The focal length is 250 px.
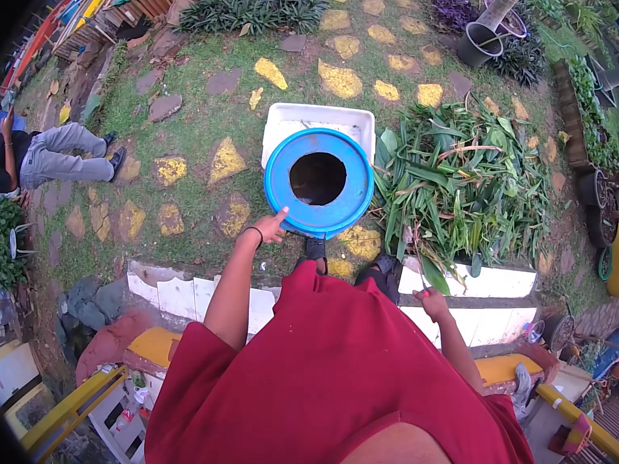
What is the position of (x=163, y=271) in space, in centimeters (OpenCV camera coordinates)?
(-95.0, 24.9, 138.5)

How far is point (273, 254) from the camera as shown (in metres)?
1.527

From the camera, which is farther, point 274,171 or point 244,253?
point 274,171

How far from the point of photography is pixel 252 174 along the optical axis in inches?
59.03

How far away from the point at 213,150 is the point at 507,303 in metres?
2.239

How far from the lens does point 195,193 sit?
4.906 feet

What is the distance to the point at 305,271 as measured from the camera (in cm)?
66.3

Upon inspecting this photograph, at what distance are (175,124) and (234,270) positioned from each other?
4.986 feet

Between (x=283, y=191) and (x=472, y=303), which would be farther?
(x=472, y=303)

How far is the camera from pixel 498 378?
0.997 metres

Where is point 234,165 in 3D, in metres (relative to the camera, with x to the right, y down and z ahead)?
(-0.483, -0.418, 1.478)

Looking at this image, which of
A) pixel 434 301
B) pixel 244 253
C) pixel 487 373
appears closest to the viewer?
pixel 244 253

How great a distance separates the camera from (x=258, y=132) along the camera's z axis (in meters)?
1.497

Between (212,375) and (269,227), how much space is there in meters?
0.390

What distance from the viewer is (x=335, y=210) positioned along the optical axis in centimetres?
69.5

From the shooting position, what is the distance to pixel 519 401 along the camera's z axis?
2.906ft

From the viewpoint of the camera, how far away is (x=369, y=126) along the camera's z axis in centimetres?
137.3

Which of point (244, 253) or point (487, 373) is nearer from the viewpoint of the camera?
point (244, 253)

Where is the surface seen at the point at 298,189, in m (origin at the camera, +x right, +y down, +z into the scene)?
(-0.046, -0.176, 1.022)

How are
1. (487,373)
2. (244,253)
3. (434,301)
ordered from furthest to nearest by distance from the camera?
1. (487,373)
2. (434,301)
3. (244,253)

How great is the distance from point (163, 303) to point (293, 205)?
132.5 centimetres

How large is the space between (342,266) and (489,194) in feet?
3.283

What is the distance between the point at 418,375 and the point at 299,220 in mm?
525
